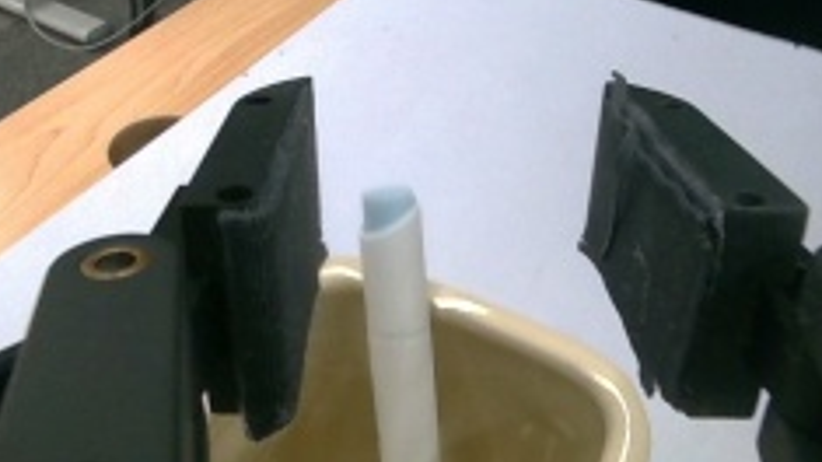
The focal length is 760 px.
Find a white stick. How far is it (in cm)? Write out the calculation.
Pixel: (397, 313)
Endpoints: (378, 415), (434, 410)
Apparent size = √((434 − 378)² + (415 − 410)²) = 56 px
True size ≈ 1.1 cm
Depth = focal length × true size ÷ apparent size = 760 × 1.1 ÷ 56 = 14.9 cm
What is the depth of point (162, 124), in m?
0.399
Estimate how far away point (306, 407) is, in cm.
17.9
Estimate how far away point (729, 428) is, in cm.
25.9
